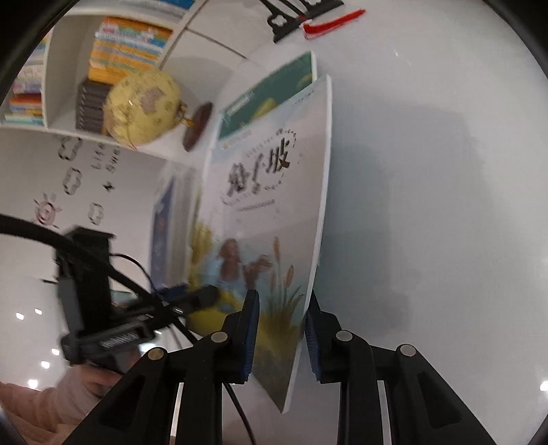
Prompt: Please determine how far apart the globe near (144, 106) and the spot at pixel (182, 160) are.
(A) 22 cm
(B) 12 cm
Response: A

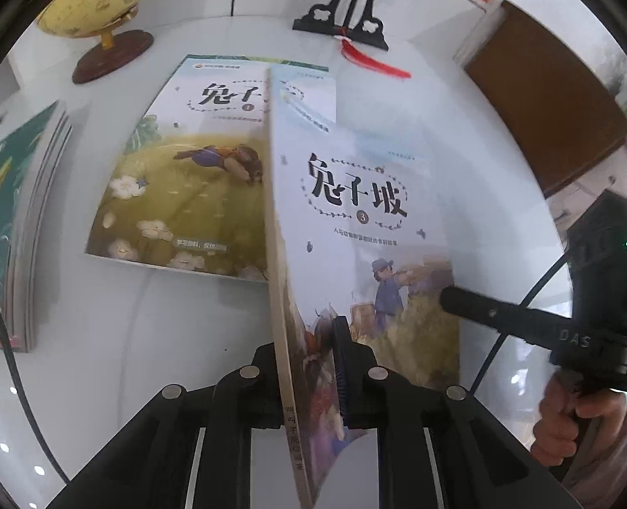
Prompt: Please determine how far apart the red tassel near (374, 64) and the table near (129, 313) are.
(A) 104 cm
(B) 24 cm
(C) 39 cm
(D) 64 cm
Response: C

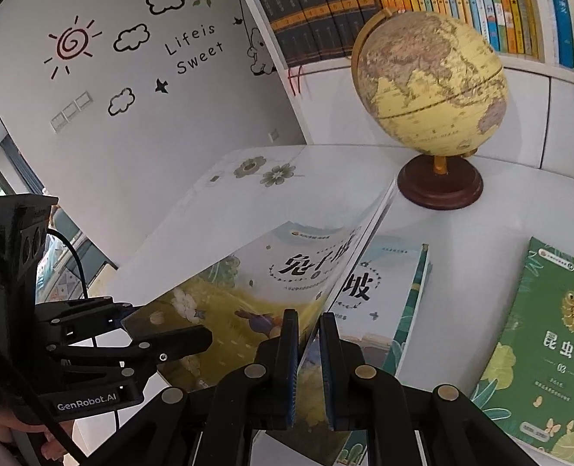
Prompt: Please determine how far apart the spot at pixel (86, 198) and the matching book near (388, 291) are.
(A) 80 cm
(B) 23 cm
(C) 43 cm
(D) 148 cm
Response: D

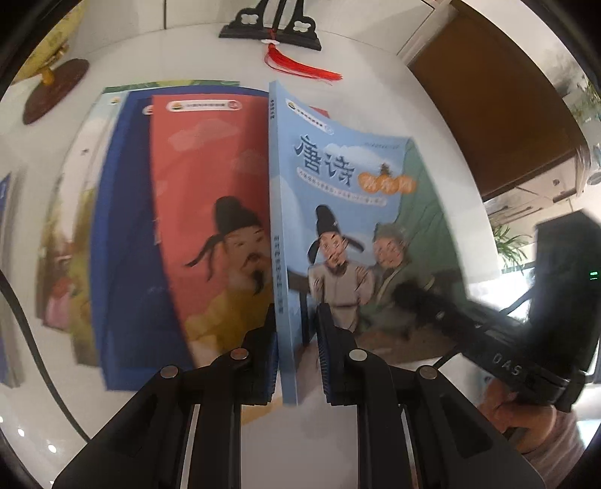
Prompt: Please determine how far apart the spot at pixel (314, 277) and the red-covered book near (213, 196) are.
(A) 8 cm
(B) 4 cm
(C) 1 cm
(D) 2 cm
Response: A

